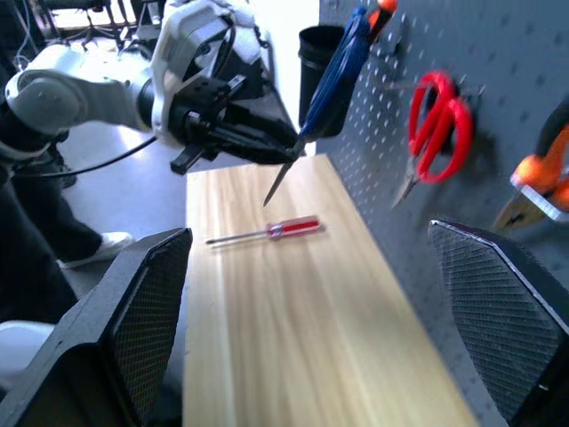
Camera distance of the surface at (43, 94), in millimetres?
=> 313
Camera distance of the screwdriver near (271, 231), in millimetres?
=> 557
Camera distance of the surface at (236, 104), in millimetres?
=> 325
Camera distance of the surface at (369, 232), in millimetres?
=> 553
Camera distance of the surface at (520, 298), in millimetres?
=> 66
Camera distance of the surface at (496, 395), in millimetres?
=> 74
